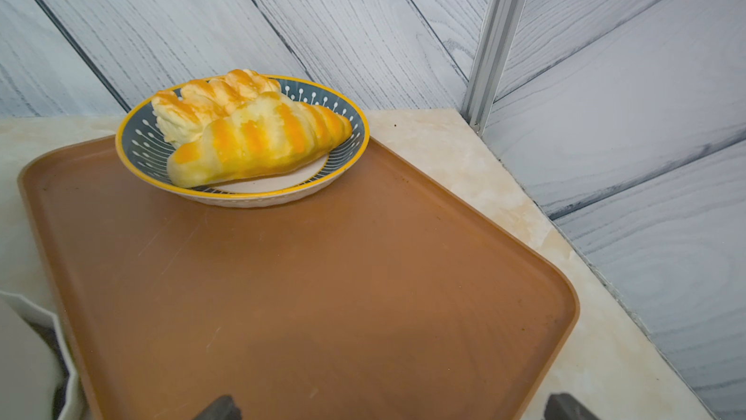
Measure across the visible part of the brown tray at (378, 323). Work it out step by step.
Real size ≈ 32.6 cm
Opposite edges: (59, 308), (577, 315)
Size in pixels = √((577 − 59)² + (315 − 308)²) = 518 px
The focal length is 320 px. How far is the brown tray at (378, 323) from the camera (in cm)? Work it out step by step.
Distance = focal length × real size ÷ size in pixels = 320 × 32.6 ÷ 518 = 20.1 cm
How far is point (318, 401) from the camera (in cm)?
17.0
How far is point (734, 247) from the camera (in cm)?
23.4
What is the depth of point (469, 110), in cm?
45.9
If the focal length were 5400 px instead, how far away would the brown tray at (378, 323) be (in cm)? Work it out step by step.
Distance = focal length × real size ÷ size in pixels = 5400 × 32.6 ÷ 518 = 339.8 cm
